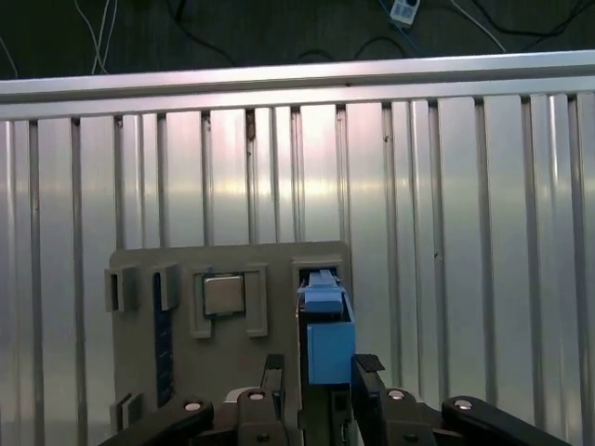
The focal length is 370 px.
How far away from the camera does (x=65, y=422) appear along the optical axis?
1.069 ft

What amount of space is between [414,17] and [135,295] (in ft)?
4.072

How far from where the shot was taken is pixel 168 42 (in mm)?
1213

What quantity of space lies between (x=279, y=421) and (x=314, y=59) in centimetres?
124.4

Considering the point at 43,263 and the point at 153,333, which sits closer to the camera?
the point at 153,333

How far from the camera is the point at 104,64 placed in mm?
1221

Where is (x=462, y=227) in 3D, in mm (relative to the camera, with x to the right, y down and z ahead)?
(144, -1, 317)

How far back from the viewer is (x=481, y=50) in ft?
3.829

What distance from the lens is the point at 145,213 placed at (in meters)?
0.328

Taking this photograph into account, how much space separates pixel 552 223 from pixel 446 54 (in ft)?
3.454

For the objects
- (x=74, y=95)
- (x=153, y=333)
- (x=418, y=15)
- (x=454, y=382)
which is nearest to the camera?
(x=153, y=333)

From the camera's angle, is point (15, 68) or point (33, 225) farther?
point (15, 68)

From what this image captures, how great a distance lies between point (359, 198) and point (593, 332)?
0.230 m

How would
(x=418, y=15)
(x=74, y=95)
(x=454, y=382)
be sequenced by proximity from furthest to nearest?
(x=418, y=15), (x=74, y=95), (x=454, y=382)

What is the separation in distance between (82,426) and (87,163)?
0.238 metres

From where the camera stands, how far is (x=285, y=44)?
119.3 cm

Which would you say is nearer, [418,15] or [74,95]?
[74,95]

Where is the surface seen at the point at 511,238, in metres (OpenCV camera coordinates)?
(0.186, 0.009, 0.315)

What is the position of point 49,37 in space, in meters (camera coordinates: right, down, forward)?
(-0.835, -0.647, 1.234)

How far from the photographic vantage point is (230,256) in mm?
316

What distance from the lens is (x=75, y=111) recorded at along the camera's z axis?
333mm

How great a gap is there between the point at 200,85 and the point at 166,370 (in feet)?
0.816

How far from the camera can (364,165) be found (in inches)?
12.65
